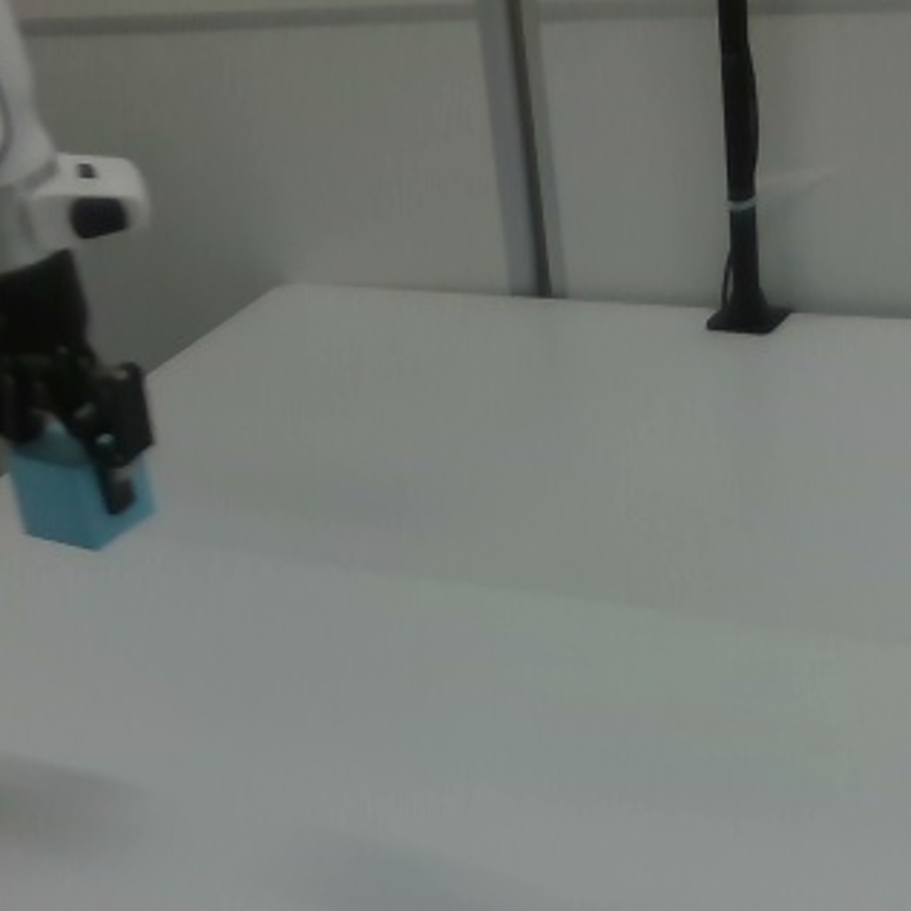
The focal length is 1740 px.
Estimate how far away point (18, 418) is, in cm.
110.0
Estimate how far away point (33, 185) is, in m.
0.981
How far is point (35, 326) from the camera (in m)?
1.025
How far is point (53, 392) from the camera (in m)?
1.062
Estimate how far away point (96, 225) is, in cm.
100.4
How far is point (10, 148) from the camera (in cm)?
96.5
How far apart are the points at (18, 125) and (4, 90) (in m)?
0.024
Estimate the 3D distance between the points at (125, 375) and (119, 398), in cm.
1.4
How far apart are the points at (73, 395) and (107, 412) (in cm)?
2.8
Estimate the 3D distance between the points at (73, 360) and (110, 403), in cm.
3.4
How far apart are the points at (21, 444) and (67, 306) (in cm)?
12.3
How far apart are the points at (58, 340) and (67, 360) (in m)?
0.015
